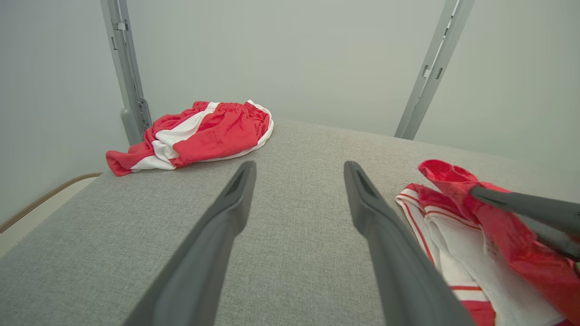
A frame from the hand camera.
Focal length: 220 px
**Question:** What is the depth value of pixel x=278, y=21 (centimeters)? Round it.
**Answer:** Around 67 cm.

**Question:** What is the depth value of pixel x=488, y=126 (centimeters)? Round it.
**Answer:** Around 75 cm.

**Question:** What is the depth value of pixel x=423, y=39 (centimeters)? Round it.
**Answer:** Around 65 cm.

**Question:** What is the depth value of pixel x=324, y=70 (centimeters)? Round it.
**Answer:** Around 73 cm.

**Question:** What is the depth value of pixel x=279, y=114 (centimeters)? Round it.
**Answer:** Around 82 cm.

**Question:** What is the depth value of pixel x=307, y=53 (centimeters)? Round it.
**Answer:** Around 71 cm.

